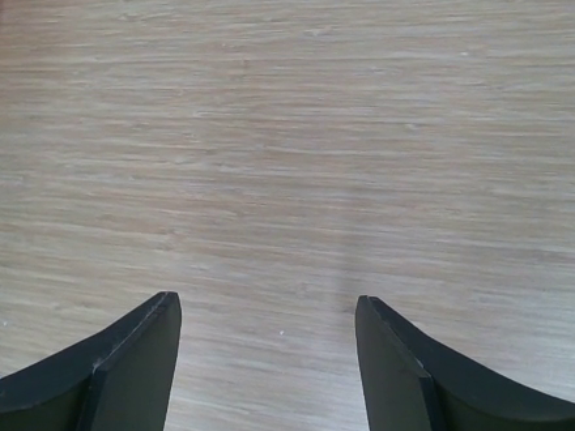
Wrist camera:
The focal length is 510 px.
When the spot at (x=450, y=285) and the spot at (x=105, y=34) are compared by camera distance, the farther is the spot at (x=105, y=34).
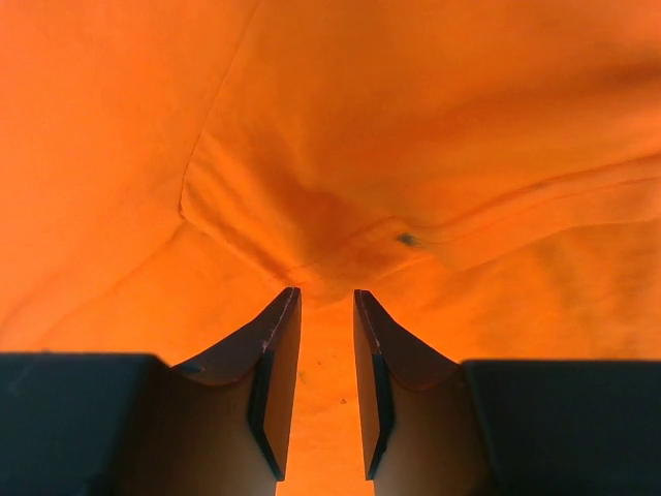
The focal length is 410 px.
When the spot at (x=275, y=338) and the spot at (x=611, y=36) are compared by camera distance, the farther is the spot at (x=611, y=36).
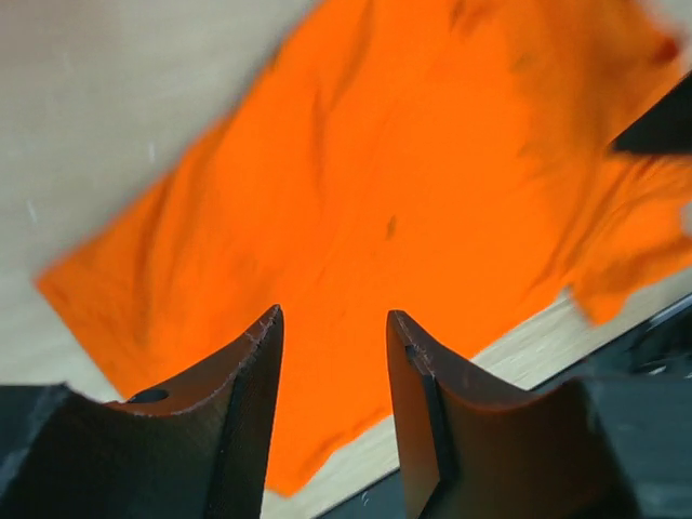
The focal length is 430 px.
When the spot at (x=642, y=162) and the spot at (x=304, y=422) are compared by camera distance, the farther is the spot at (x=642, y=162).
